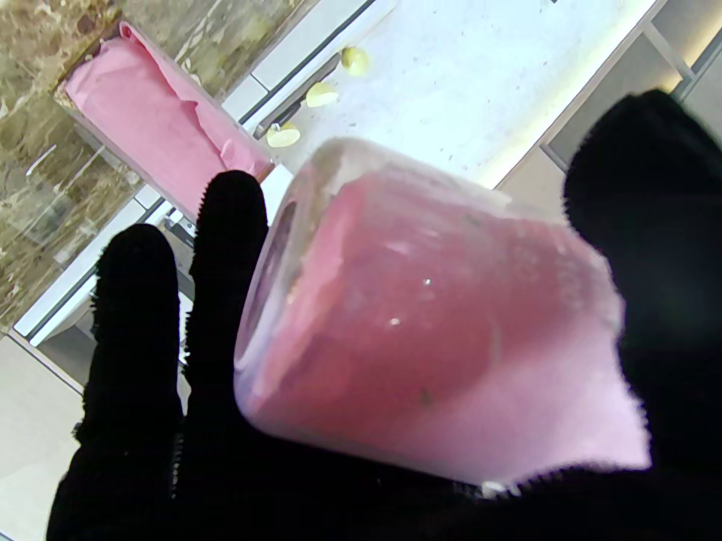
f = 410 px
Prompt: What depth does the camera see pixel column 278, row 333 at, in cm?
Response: around 8.2 cm

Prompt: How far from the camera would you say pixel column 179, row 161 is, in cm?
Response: around 21.2 cm

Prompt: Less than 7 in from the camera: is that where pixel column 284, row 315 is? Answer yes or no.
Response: yes

